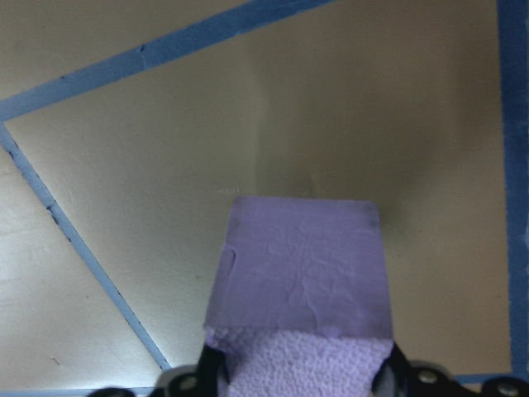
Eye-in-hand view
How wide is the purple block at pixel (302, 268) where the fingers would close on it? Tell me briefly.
5.8 centimeters
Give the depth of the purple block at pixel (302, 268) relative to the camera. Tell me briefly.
Roughly 13.2 centimeters from the viewpoint.
